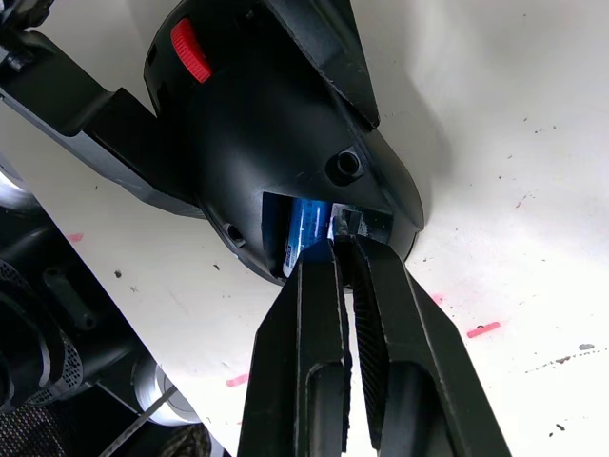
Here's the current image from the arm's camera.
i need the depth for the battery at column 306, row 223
4.4in
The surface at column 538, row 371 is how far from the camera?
5.0in
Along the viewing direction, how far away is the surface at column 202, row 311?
6.3in
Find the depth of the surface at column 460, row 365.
2.4in
